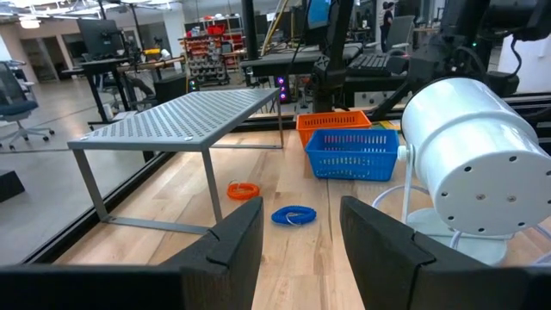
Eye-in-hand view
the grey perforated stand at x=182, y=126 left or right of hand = left
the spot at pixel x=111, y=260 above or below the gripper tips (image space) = below
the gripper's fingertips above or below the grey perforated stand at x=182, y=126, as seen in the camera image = below
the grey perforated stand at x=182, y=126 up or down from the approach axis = down
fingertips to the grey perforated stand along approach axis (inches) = 11.4
